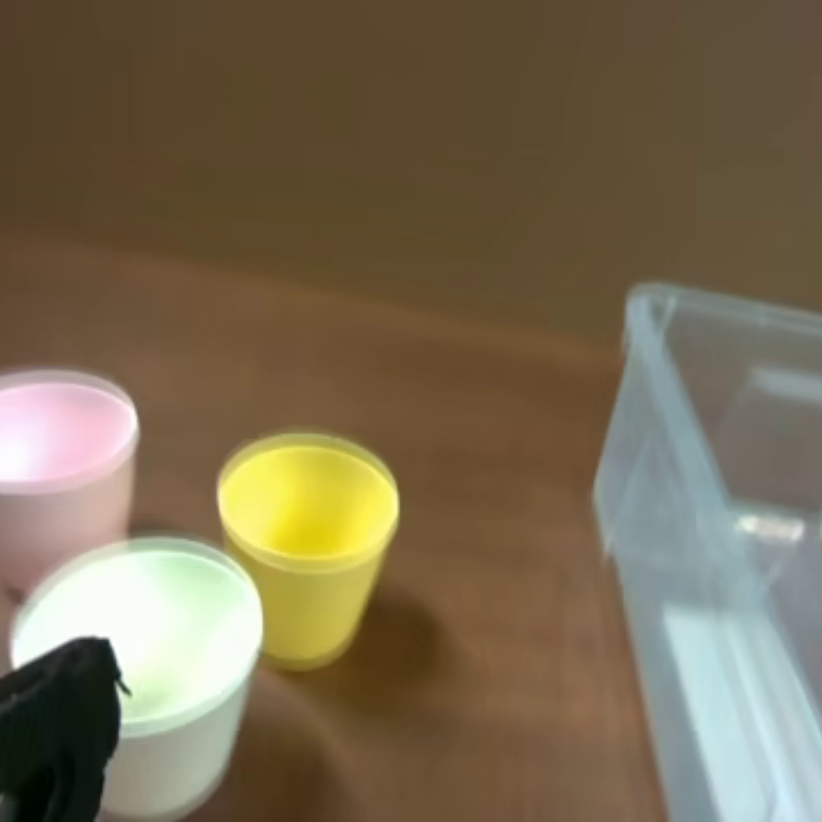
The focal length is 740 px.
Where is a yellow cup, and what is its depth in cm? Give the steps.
Position in the image: (307, 487)
Endpoints: (295, 434), (339, 653)
Apparent span = √((339 − 295)² + (653 − 434)²) = 223 px
Real span ≈ 10.3 cm
Depth = focal length × real span / apparent span = 740 × 10.3 / 223 = 34.2 cm
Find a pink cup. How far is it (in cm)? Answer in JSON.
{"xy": [33, 430], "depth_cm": 33.8}
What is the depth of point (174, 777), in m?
0.25
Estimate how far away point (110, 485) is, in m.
0.32
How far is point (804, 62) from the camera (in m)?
0.52
